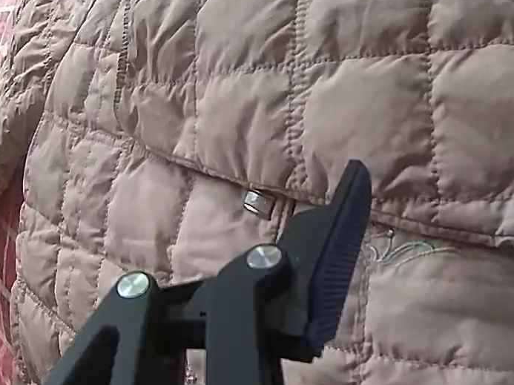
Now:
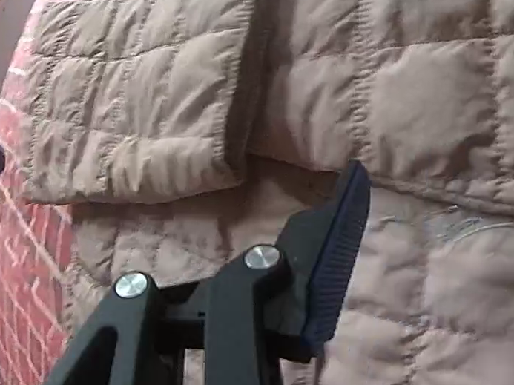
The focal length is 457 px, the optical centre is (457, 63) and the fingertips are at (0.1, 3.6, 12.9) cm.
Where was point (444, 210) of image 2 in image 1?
[382, 233]
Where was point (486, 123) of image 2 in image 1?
[422, 143]
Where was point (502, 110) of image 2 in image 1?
[438, 129]
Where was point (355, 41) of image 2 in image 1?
[290, 54]
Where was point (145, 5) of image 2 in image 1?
[86, 13]
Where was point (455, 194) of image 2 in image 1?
[391, 216]
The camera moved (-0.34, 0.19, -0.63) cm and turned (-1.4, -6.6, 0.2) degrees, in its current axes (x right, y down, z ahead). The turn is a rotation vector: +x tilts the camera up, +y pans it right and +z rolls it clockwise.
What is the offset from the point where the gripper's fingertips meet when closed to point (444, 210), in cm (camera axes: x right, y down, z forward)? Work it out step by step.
Match in image 1: (382, 233)
Lens distortion: too large to triangulate
Depth: about 15.2 cm
Right of the camera: about -0.4 cm
Down from the camera: about 5.1 cm
Offset = (right, down, depth) - fingertips = (-0.4, 5.1, 15.2) - (0.1, 3.6, 12.9) = (-0.5, 1.5, 2.3) cm
Between the fingers? no
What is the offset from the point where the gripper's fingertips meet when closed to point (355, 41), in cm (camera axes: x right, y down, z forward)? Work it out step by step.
Match in image 1: (290, 54)
Lens distortion: small
Without the rotation = (290, 54) rotated by (1.4, 6.6, -0.2) degrees = (347, 44)
Disparity in x = 347 - 355 = -8 px, too small to triangulate
Depth: about 17.5 cm
Right of the camera = (x - centre x) * depth / focal length = (355 - 457) * 17.5 / 457 = -3.9 cm
Down from the camera = (y - centre y) * depth / focal length = (41 - 63) * 17.5 / 457 = -0.8 cm
Offset = (right, down, depth) - fingertips = (-3.9, -0.8, 17.5) - (0.1, 3.6, 12.9) = (-4.0, -4.4, 4.6) cm
Between the fingers? no
